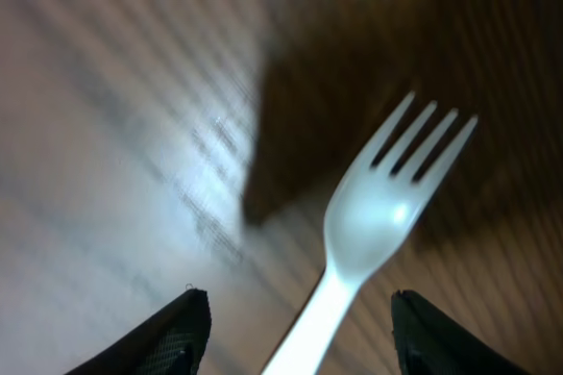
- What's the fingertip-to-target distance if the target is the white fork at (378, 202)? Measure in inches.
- approx. 1.5 inches
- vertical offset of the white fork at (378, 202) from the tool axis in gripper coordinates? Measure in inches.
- up: 1.0 inches
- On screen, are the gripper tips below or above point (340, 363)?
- above
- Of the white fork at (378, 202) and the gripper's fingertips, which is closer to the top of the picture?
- the white fork at (378, 202)
